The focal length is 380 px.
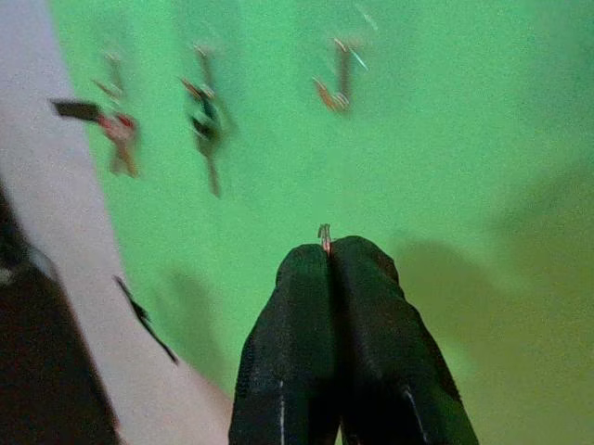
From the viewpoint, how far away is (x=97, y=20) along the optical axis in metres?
0.24

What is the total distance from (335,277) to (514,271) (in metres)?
0.08

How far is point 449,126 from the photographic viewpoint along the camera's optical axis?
4.97 inches

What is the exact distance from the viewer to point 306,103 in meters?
0.16

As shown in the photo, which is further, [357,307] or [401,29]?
[401,29]

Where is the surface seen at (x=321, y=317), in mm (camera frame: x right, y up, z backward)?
(4, -18, -66)

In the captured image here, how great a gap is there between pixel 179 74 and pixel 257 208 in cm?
8.6

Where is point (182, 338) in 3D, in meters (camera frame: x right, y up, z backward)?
(-0.111, -0.117, -0.364)

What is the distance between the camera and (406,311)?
6.9cm

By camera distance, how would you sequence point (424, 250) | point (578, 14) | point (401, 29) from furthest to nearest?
point (424, 250)
point (401, 29)
point (578, 14)

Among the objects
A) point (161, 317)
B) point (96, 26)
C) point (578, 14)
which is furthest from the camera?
point (161, 317)

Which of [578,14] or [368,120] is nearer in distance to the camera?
[578,14]

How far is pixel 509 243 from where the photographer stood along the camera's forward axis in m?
0.13

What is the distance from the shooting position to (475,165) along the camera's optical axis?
0.12m

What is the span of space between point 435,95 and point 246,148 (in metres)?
0.10

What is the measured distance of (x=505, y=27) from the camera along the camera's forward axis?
106 millimetres

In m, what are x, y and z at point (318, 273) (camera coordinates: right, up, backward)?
(0.004, -0.011, -0.077)

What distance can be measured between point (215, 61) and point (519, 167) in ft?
0.48

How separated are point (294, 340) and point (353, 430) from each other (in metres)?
0.02

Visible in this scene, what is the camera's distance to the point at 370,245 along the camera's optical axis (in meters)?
0.09

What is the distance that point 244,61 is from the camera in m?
0.18

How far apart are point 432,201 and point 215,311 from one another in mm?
211

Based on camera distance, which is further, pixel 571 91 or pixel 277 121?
pixel 277 121
